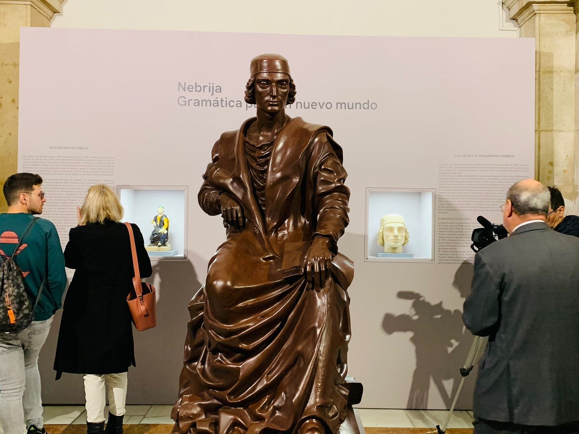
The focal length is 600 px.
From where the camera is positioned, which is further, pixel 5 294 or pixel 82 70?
pixel 82 70

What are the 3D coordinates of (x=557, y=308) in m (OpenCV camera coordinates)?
(1.18, 0.40, 2.59)

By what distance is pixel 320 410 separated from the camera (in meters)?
2.62

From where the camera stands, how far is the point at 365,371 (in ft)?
17.1

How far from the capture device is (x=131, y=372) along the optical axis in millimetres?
5257

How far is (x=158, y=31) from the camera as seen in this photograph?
16.9 feet

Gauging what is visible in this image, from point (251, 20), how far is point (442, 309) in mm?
3392

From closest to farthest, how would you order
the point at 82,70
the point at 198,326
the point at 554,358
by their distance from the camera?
the point at 554,358
the point at 198,326
the point at 82,70

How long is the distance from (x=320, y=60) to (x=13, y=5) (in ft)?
9.63

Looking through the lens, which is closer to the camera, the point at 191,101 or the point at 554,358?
the point at 554,358

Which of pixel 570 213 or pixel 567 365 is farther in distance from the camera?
pixel 570 213

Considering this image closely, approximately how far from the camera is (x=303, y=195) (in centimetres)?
332

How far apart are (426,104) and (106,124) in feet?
9.17

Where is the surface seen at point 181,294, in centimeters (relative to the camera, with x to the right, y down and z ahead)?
(-94, 68, 524)

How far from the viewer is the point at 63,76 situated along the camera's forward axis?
16.9ft

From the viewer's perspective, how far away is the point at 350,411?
10.1 feet

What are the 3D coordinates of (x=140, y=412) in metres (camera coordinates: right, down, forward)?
(-1.25, 1.65, 5.05)

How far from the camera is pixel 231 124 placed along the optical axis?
5.22m

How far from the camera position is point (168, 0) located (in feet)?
19.8

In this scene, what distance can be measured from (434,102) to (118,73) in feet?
9.05

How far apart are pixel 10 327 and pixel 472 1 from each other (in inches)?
204

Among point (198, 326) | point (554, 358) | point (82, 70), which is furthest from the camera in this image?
point (82, 70)

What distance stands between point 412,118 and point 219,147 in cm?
235
